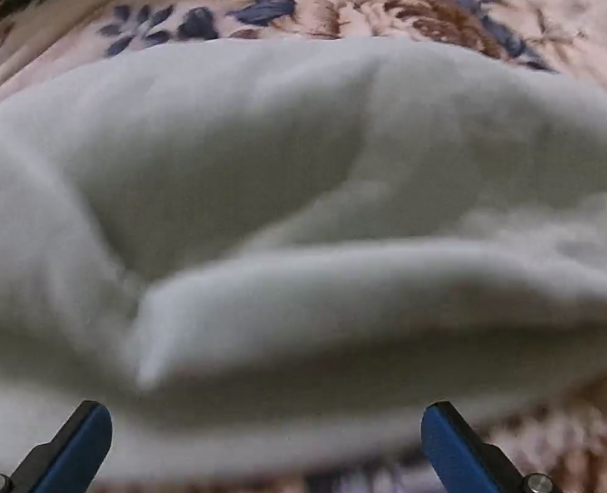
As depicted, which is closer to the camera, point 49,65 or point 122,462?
point 122,462

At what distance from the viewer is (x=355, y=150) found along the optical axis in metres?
0.171

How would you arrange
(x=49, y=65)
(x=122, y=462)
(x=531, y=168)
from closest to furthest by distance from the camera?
(x=122, y=462) < (x=531, y=168) < (x=49, y=65)

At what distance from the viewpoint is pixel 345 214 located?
17.0 centimetres

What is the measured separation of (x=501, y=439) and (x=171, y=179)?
8.07 inches

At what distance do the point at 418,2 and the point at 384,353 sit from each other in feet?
0.878

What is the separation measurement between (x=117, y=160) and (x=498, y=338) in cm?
20.0

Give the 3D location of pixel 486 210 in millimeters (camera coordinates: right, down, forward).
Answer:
(93, -20, 175)

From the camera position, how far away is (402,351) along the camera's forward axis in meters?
0.161

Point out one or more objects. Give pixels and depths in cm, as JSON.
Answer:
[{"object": "pale grey-green fleece pants", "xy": [263, 220], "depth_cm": 16.9}]

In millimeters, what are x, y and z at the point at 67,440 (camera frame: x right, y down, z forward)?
(-60, 48, 72)

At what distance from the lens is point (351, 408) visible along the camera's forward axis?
15.5 centimetres

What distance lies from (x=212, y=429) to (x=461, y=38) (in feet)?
0.991

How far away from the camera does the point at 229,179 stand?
0.163 metres

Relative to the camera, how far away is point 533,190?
0.177 meters

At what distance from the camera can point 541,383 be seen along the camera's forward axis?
0.160 metres

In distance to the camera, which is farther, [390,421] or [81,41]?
[81,41]

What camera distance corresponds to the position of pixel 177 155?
6.21 inches
